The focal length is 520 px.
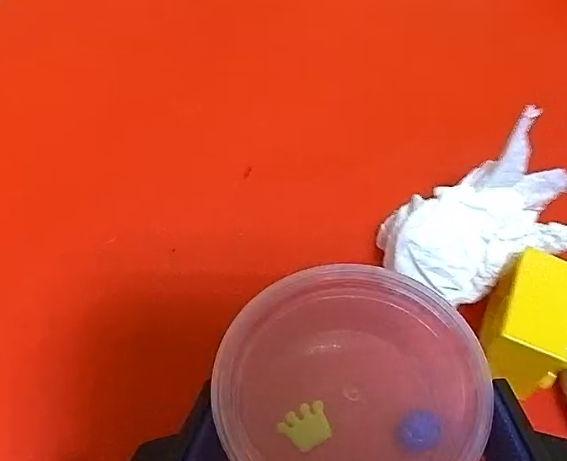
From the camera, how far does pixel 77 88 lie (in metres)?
0.224

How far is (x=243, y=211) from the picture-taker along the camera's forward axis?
0.178 m

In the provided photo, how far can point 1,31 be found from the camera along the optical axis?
26.4 centimetres

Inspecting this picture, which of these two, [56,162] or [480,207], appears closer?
[480,207]

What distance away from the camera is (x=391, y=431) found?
105 millimetres

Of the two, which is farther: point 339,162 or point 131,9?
point 131,9

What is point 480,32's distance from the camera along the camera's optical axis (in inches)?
10.01

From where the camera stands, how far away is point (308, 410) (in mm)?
108

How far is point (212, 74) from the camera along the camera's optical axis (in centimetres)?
22.6

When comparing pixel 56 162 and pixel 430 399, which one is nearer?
pixel 430 399

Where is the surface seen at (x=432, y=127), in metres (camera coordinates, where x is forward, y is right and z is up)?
(0.205, 0.061, 0.043)

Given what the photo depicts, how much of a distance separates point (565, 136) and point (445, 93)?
0.192ft

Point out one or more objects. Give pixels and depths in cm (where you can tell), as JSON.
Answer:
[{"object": "crumpled white tissue", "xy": [478, 227], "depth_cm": 13.4}, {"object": "clear plastic tub", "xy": [352, 395]}, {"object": "yellow toy brick", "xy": [537, 324], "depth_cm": 11.8}, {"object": "red table", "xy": [57, 168], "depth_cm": 19.3}]

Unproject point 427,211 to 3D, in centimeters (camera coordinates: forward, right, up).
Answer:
(13.9, 4.0, 0.5)

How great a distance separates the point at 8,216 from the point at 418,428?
16.3cm

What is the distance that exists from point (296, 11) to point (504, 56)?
0.367ft

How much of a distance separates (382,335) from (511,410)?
0.035 meters

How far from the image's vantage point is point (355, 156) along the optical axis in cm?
19.4
